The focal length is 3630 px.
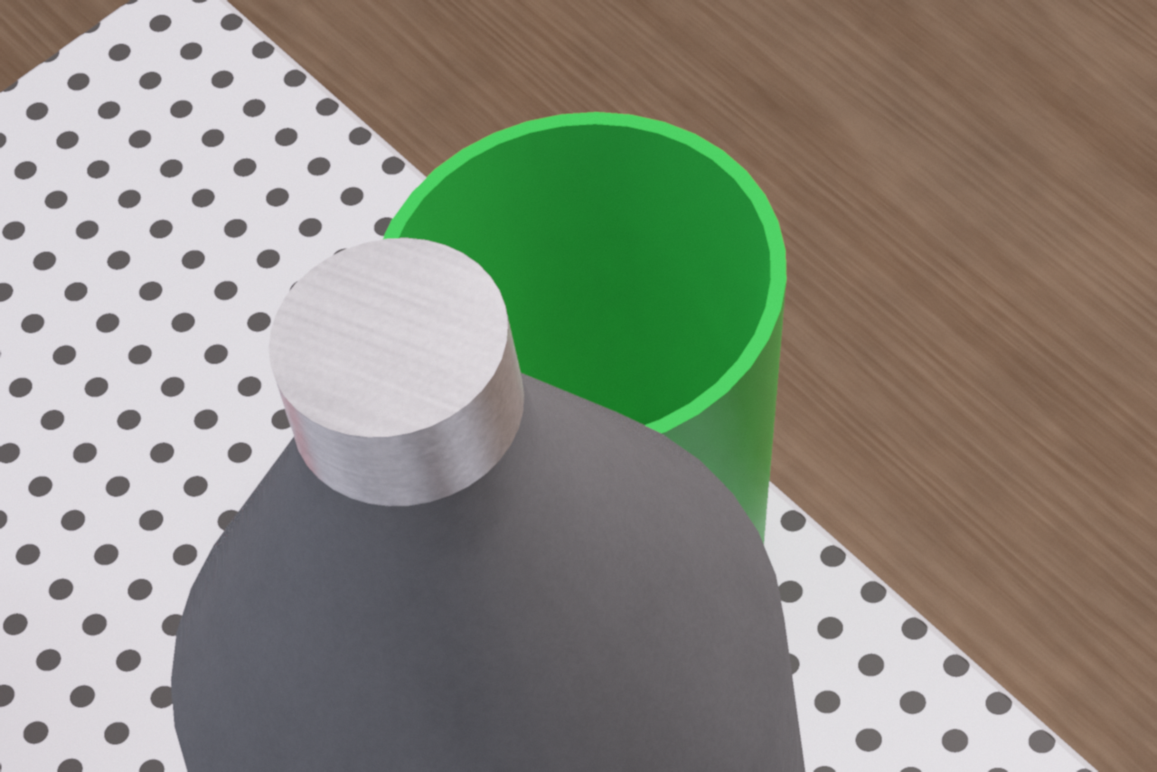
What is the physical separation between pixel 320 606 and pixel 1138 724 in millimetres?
1334

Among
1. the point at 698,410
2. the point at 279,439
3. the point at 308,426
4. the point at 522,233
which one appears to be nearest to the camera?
the point at 308,426

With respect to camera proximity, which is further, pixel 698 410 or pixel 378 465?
pixel 698 410

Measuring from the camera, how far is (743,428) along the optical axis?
71.0 centimetres

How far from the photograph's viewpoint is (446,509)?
0.457 meters

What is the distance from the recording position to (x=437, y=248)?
0.457 meters

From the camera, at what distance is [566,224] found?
2.465ft

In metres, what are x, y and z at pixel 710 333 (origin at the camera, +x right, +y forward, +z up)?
(0.028, 0.764, 0.011)

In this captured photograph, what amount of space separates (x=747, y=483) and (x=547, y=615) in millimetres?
264

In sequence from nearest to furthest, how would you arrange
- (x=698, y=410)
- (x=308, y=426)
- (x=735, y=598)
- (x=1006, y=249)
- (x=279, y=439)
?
(x=308, y=426), (x=735, y=598), (x=698, y=410), (x=279, y=439), (x=1006, y=249)

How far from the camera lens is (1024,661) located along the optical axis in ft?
5.878

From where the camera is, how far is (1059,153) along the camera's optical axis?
6.441 feet

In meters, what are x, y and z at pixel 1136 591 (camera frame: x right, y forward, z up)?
(0.278, 1.806, -0.102)

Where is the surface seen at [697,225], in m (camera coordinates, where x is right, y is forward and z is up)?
(0.024, 0.740, 0.033)

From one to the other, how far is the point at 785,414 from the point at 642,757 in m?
1.407

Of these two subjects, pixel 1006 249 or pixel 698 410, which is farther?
pixel 1006 249

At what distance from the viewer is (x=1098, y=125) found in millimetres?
1971

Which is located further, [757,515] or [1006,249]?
[1006,249]

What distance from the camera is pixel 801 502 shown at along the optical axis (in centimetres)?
185.8

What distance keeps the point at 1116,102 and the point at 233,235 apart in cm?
118.8

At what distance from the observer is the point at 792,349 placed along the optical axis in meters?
1.912

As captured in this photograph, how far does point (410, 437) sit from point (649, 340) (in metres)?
0.336

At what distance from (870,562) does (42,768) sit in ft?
3.556
